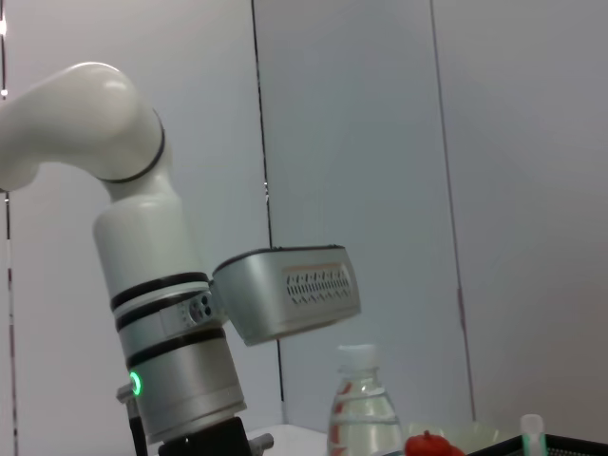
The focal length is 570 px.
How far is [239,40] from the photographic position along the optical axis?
103.9 centimetres

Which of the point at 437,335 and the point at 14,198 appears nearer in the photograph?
the point at 437,335

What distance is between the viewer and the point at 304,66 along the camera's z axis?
0.942 metres

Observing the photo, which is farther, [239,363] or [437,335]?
[239,363]

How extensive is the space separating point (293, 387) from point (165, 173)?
65.1cm

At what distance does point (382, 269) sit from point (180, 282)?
466 millimetres

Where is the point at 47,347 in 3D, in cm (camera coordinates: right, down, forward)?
(-37.3, 16.8, 82.5)

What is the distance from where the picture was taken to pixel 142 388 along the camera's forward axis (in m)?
0.357

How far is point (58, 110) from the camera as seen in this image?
355 millimetres

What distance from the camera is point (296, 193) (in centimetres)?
96.2

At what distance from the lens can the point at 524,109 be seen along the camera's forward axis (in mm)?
616

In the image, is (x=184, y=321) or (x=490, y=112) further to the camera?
(x=490, y=112)

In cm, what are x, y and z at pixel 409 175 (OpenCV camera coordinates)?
(13.0, -7.1, 75.3)

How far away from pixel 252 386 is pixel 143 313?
0.655 metres

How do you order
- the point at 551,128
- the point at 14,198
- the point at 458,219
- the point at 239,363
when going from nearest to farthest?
the point at 551,128
the point at 458,219
the point at 14,198
the point at 239,363

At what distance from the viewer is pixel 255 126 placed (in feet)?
3.394

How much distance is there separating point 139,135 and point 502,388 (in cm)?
48.2

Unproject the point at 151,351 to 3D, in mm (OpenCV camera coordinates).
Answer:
(-97, 75, 355)

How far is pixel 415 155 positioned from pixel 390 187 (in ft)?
0.196

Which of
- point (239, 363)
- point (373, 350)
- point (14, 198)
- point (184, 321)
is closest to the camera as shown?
point (184, 321)

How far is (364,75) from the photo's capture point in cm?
82.3

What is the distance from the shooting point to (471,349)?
676 mm

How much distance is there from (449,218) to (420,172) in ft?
0.252
